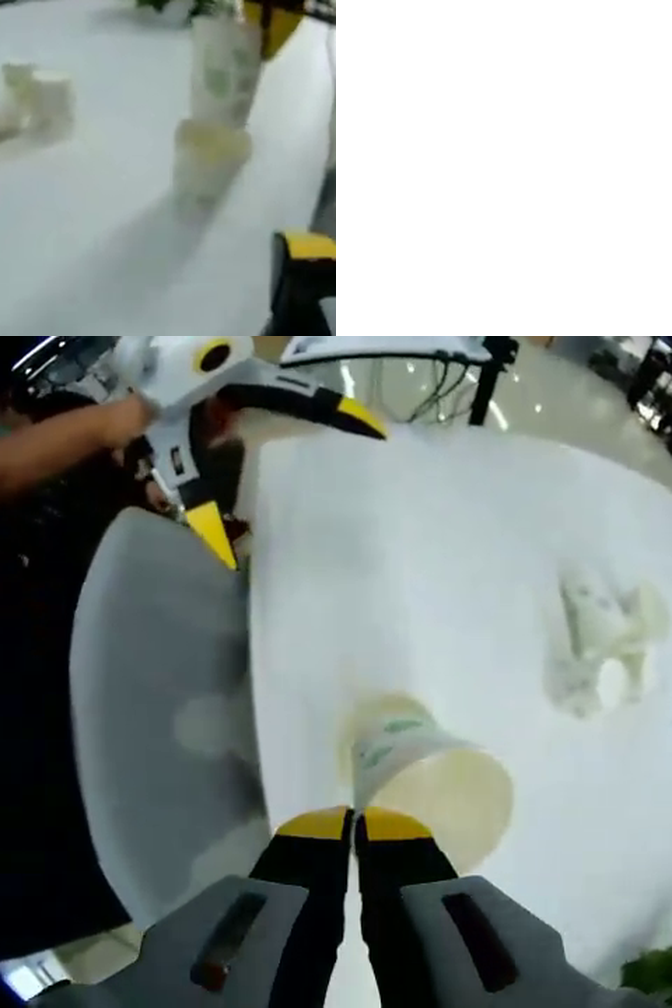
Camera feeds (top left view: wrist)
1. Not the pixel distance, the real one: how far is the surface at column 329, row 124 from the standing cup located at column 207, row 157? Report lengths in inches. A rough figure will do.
16
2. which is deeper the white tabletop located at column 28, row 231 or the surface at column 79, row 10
surface at column 79, row 10
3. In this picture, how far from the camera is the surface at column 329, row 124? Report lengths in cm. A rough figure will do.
54
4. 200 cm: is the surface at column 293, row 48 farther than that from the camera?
No
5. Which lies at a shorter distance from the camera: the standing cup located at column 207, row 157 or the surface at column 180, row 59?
standing cup located at column 207, row 157
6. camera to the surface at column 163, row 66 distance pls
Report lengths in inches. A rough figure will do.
24
